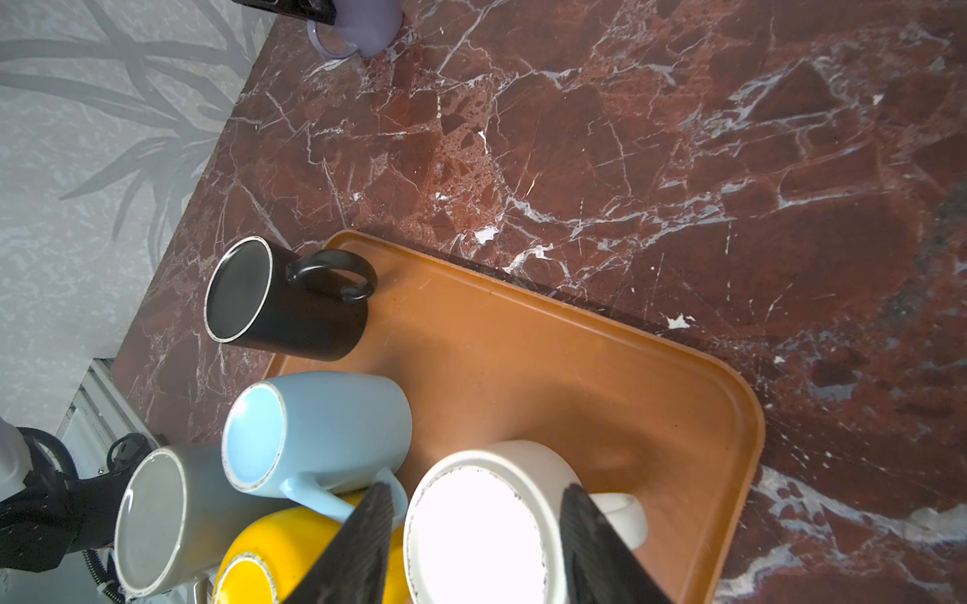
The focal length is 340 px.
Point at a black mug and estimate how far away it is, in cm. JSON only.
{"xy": [280, 300], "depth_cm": 25.0}
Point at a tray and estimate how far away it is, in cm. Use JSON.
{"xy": [505, 366], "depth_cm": 25.5}
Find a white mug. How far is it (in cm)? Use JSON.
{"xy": [525, 464], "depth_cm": 16.8}
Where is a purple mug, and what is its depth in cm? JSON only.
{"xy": [367, 23], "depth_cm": 39.5}
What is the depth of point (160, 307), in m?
0.509
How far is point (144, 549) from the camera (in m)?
0.208
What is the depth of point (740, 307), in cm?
20.4
